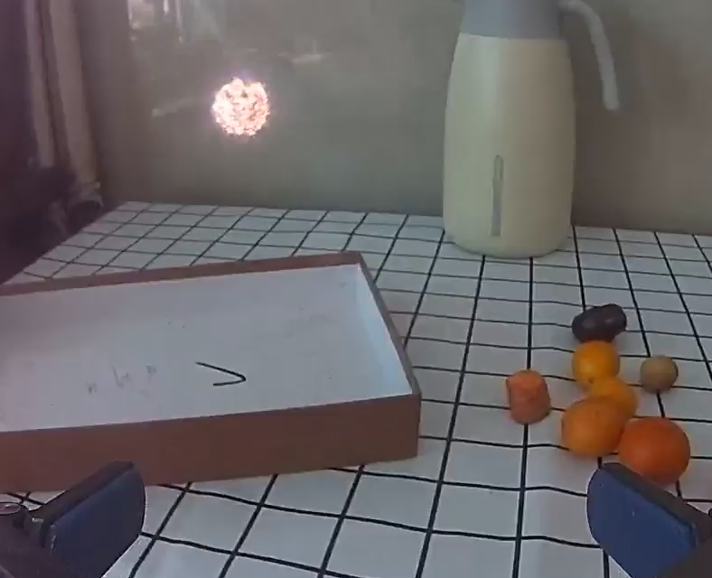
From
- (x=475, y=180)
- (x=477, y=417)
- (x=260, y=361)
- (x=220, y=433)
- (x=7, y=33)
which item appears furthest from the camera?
(x=7, y=33)

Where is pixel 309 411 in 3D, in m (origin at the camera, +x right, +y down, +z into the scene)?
(-0.025, 0.066, 0.359)

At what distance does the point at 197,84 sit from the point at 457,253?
391 mm

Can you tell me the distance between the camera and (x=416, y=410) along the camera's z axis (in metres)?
0.371

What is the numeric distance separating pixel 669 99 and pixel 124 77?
2.169ft

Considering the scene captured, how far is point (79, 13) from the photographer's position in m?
0.786

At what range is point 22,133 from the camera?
77.5 cm

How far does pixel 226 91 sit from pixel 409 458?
1.830 feet

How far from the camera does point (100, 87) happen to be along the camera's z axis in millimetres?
823

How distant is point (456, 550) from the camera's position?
0.318m

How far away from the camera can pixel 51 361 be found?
1.587 ft

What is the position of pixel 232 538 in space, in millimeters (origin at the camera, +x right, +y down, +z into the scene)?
(-64, 129, 329)

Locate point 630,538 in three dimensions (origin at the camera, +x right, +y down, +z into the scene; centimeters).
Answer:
(5.1, 4.6, 11.2)

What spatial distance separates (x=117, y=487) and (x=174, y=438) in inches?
9.65

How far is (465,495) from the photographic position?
1.164ft

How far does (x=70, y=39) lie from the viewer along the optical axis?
2.539ft

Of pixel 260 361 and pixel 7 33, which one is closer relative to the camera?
pixel 260 361

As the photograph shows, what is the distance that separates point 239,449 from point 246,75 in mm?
539

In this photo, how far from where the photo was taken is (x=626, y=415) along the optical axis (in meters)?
0.366

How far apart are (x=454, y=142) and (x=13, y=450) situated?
1.532 ft

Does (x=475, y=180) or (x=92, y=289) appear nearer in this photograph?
(x=92, y=289)

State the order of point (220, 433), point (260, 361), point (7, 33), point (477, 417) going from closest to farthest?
1. point (220, 433)
2. point (477, 417)
3. point (260, 361)
4. point (7, 33)

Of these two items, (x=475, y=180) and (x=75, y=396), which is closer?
(x=75, y=396)
